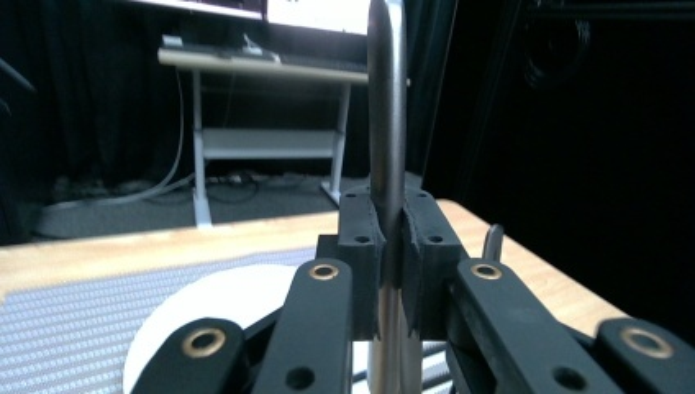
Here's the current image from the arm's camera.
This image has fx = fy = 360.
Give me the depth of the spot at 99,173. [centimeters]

Looking through the camera, the spot at 99,173 is about 174.2 centimeters away.

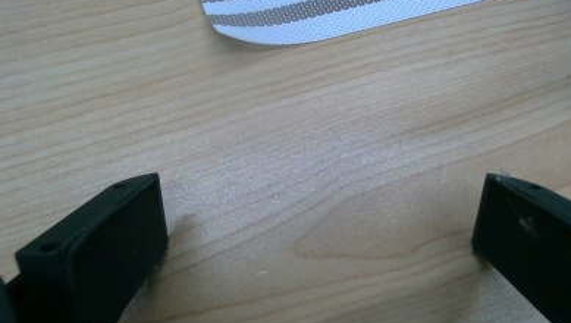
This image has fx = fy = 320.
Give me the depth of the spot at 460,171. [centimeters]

Looking through the camera, the spot at 460,171 is about 10.7 centimeters away.

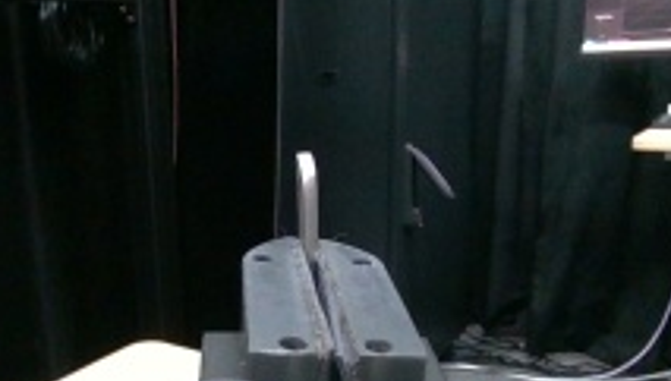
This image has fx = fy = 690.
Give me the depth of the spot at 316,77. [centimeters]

Looking through the camera, the spot at 316,77 is about 160.1 centimeters away.

